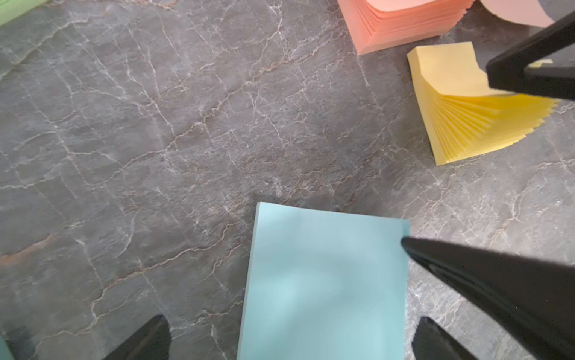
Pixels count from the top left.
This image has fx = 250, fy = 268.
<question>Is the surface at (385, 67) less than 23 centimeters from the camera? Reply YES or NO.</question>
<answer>YES</answer>
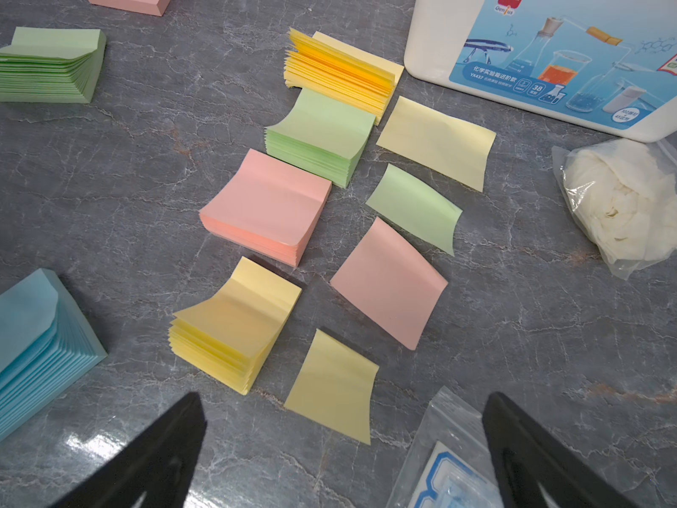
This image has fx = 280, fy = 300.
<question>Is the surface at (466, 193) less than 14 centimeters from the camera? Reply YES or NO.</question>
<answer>NO</answer>
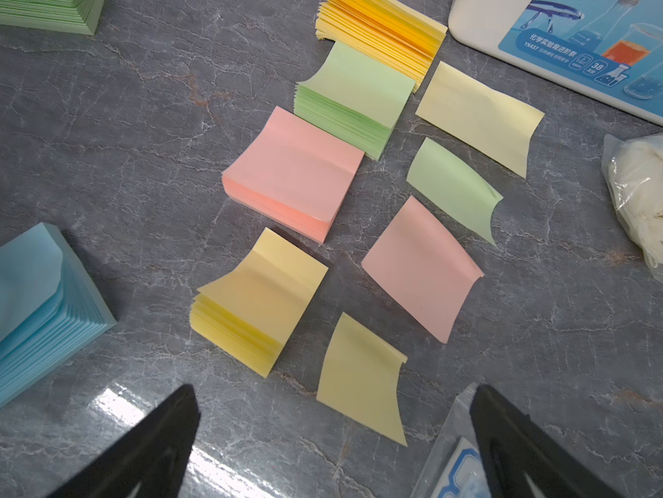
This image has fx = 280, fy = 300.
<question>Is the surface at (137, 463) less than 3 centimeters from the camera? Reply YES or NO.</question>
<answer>NO</answer>
